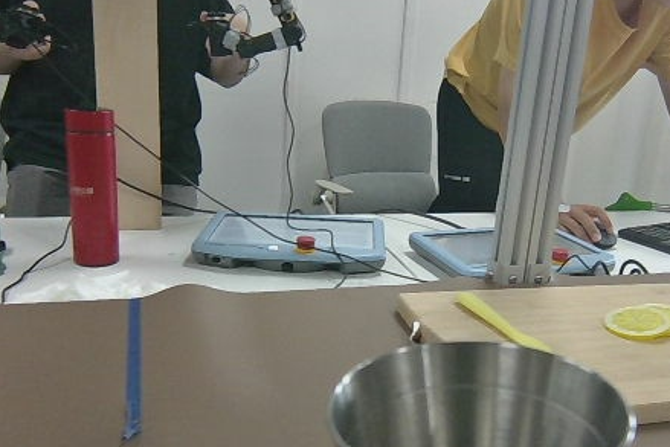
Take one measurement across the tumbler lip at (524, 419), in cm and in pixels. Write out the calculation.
True size ≈ 7.4 cm
Endpoints: (328, 419), (635, 419)
Size in pixels = 635 - 328 = 307 px
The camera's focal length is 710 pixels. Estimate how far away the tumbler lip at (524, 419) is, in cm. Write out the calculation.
Distance = focal length · true size / size in pixels = 710 · 7.4 / 307 = 17.1 cm
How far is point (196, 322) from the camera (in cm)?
62.4
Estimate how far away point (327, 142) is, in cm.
238.0
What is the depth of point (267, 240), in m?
1.115
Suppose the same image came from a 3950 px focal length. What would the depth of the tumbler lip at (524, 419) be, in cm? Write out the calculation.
Distance = focal length · true size / size in pixels = 3950 · 7.4 / 307 = 95.2 cm
